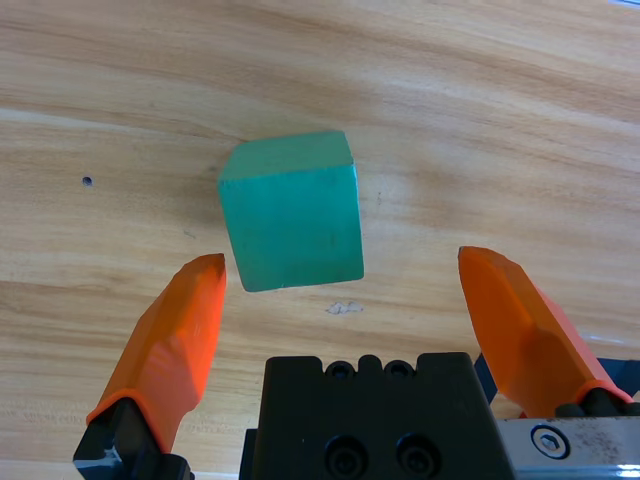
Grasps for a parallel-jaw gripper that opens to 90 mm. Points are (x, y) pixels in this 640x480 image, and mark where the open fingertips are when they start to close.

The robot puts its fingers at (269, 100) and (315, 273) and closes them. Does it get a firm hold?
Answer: Yes

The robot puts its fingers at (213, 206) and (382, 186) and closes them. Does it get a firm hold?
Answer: Yes

